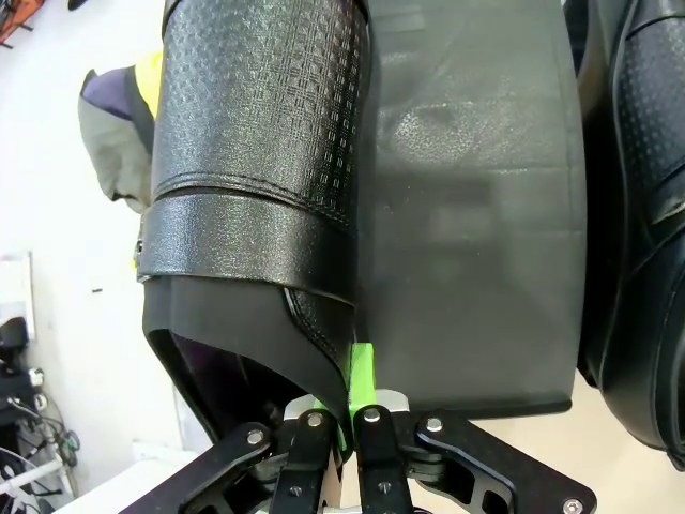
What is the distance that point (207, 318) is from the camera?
0.285 feet

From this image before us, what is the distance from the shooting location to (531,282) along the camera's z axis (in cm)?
19.2

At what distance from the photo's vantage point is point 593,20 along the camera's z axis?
0.488 ft

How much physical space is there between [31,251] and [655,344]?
2.423m

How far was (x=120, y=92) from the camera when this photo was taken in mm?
525

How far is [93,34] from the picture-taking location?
5.146 ft

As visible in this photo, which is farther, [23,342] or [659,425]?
[23,342]

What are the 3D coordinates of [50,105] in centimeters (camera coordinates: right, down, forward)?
(-167.8, -90.6, 163.8)

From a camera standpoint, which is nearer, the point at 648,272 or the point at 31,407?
the point at 648,272

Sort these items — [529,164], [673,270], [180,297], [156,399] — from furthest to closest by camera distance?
[156,399] > [529,164] > [673,270] > [180,297]

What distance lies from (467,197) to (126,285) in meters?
1.617

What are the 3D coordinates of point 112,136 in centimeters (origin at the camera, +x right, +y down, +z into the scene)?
(-39.9, -22.0, 56.5)

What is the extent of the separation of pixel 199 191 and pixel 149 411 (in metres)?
1.725

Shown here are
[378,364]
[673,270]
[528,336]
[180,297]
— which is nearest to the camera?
[180,297]

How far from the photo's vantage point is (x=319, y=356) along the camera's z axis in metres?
0.097

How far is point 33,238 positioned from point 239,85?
7.560 ft

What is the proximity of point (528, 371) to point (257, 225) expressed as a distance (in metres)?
0.189

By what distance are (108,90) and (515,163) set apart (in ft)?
2.097

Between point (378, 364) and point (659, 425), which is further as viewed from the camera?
point (378, 364)

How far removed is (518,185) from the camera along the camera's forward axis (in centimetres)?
18.0

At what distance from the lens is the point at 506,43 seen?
161 millimetres

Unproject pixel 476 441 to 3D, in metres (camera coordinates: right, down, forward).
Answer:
(0.034, 0.045, 0.088)

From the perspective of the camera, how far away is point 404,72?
0.580 ft
